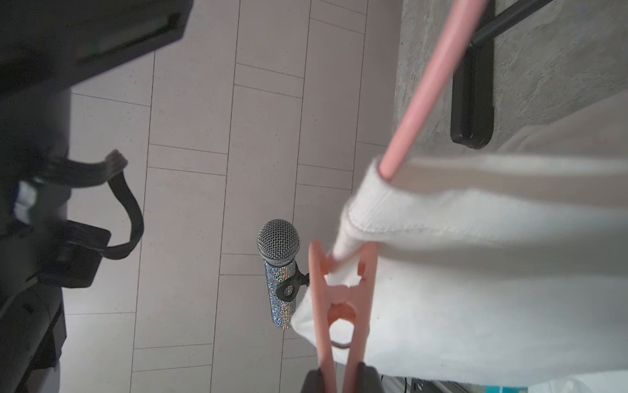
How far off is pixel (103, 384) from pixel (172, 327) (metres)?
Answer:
approx. 0.134m
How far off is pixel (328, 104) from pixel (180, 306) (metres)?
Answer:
approx. 0.463m
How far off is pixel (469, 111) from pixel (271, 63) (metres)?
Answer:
approx. 0.397m
